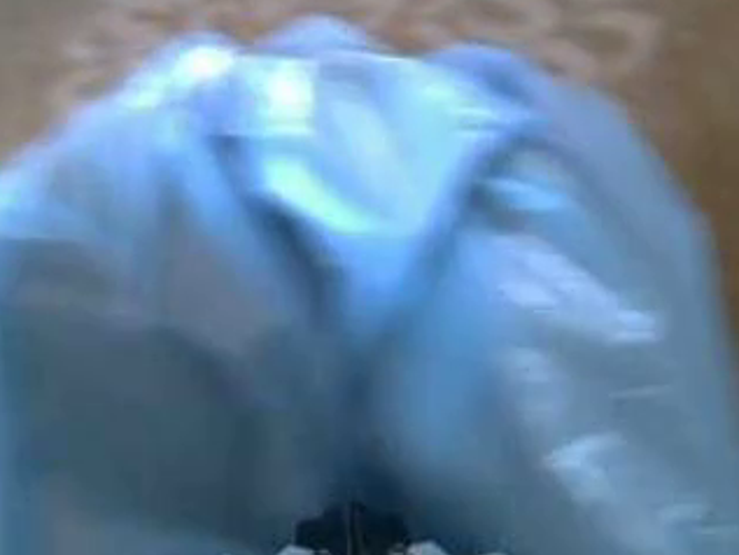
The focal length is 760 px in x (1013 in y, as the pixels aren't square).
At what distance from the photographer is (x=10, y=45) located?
62.9cm

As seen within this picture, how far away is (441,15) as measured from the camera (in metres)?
0.52

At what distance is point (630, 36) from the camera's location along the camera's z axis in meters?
0.48

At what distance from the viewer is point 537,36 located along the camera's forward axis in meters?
0.49

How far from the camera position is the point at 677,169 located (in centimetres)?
44.2

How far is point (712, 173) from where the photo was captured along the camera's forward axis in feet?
1.43
